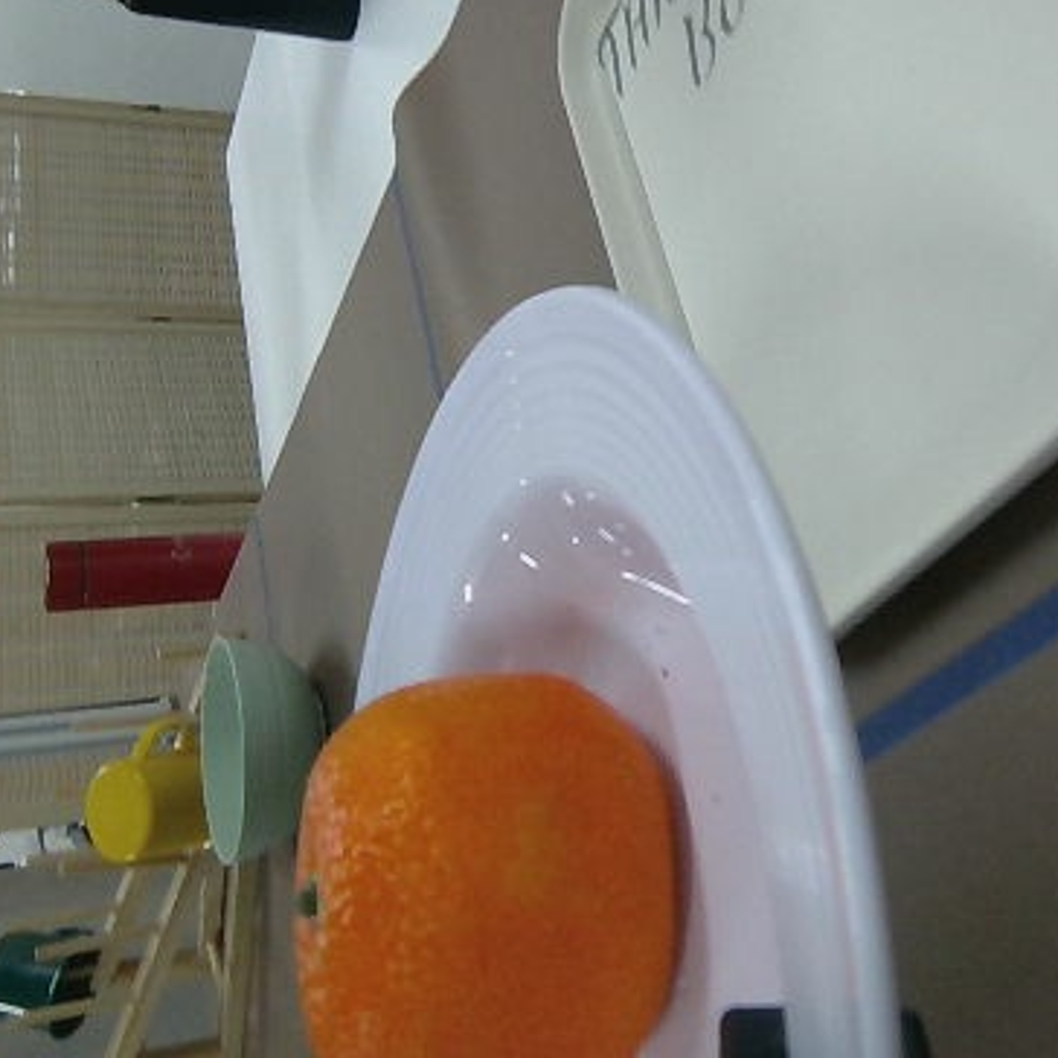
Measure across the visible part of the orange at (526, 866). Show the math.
True size ≈ 5.8 cm
Edges: (297, 866), (675, 866)
Size in the image = 675 − 297 = 378 px
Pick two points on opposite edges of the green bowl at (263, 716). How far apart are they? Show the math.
True size ≈ 11.7 cm
Edges: (263, 646), (263, 850)
Size in the image = 850 − 646 = 204 px
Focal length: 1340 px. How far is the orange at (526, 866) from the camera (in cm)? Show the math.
Distance = focal length × true size ÷ size in the image = 1340 × 5.8 ÷ 378 = 20.6 cm
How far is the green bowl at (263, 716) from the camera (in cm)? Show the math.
Distance = focal length × true size ÷ size in the image = 1340 × 11.7 ÷ 204 = 76.9 cm
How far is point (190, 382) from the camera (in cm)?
204.6
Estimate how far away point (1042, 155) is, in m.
0.300
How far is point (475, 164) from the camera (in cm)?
60.9
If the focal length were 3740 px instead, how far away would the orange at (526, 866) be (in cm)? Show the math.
Distance = focal length × true size ÷ size in the image = 3740 × 5.8 ÷ 378 = 57.4 cm
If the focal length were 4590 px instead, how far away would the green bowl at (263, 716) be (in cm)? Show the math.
Distance = focal length × true size ÷ size in the image = 4590 × 11.7 ÷ 204 = 263.2 cm
